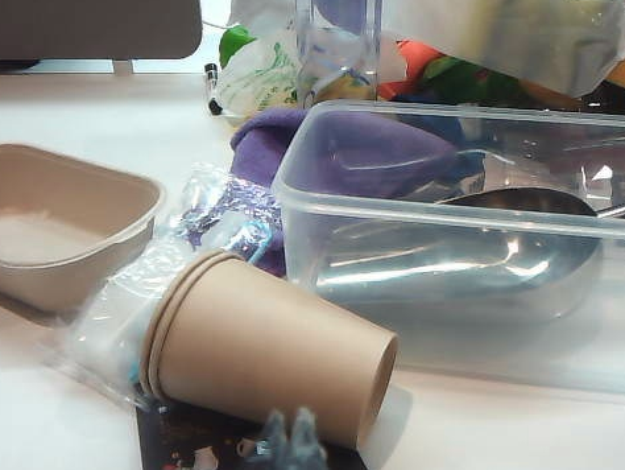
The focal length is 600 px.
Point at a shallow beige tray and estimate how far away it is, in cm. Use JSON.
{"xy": [36, 223], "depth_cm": 44.0}
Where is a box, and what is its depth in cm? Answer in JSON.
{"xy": [624, 305], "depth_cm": 28.6}
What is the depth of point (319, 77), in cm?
45.8
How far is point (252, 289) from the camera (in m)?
0.271
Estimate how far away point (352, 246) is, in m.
0.289
